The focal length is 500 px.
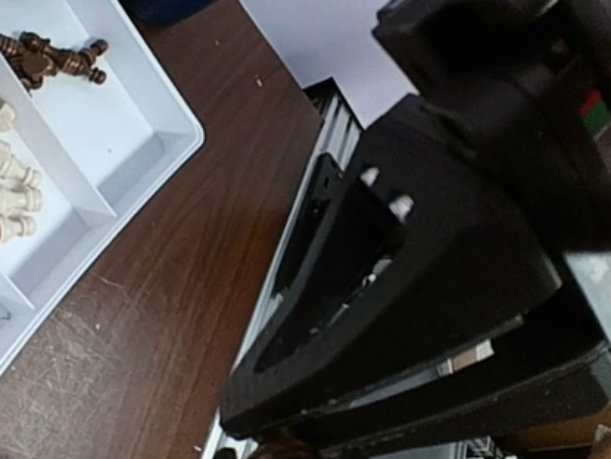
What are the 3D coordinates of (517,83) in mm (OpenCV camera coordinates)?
(29, -20, 61)

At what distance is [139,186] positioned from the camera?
0.326m

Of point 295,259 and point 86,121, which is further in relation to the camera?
point 295,259

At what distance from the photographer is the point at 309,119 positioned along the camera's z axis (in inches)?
22.86

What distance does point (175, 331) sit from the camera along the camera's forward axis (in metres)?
0.346

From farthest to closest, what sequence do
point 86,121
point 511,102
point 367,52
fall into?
1. point 367,52
2. point 86,121
3. point 511,102

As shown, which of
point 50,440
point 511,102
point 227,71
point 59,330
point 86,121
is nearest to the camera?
point 511,102

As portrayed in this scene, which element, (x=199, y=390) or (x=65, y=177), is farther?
(x=199, y=390)

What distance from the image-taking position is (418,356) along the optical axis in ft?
0.264

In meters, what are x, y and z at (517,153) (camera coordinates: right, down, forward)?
(0.028, -0.010, 0.062)

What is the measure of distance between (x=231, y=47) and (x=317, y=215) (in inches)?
7.69

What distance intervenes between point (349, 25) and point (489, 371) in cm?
55.4

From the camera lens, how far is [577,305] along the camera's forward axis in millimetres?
76

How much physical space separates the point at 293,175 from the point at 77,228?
27.3 cm

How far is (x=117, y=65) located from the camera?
33.6 cm

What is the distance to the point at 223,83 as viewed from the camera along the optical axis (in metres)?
0.455

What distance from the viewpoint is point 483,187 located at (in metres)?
0.068

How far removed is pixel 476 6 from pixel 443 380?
0.232ft

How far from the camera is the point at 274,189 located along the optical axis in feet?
1.605

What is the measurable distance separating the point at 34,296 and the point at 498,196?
25.9 cm

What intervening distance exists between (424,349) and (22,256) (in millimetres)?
254

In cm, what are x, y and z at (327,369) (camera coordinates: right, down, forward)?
(0.4, 2.5, 8.6)
